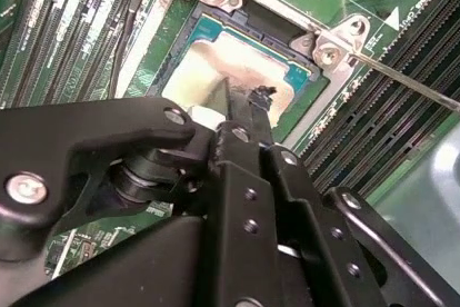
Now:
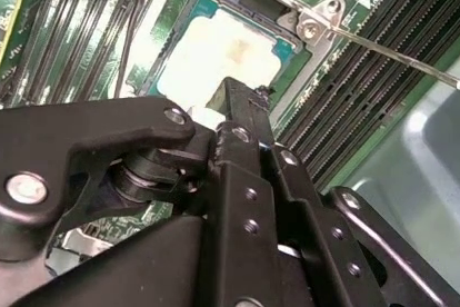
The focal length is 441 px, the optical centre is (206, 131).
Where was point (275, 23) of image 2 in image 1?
[287, 47]
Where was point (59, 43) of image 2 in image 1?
[39, 68]
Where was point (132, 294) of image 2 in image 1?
on the gripper
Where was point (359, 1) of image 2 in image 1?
[386, 22]
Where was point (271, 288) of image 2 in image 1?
on the gripper
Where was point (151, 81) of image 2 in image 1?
hidden
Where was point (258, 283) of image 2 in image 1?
on the gripper
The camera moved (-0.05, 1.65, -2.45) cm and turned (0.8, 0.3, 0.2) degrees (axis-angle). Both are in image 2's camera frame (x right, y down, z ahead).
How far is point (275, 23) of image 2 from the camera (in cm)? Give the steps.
Same point in image 1: (287, 47)
Lens distortion: small
With the camera's turn undone = (287, 47) rotated by (-0.8, -0.3, -0.2) degrees = (284, 53)
Shift in y = 53 − 23 = 30 px
Pixels from centre = 53 − 131 = -78 px
Depth = (focal length × move down − pixels from centre × move ahead) ÷ shift = (441 × 1.65 − (-78) × (-2.45)) ÷ 30 = (727.65 − 191.1) ÷ 30 = 536.55 ÷ 30 = 17.9 cm
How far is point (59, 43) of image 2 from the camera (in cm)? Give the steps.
Same point in image 1: (39, 68)
Lens distortion: small
With the camera's turn undone = (39, 68) rotated by (-0.8, -0.3, -0.2) degrees = (36, 75)
Shift in y = 75 − 43 = 32 px
Pixels from centre = 75 − 131 = -56 px
Depth = (focal length × move down − pixels from centre × move ahead) ÷ shift = (441 × 1.65 − (-56) × (-2.45)) ÷ 32 = (727.65 − 137.2) ÷ 32 = 590.45 ÷ 32 = 18.5 cm
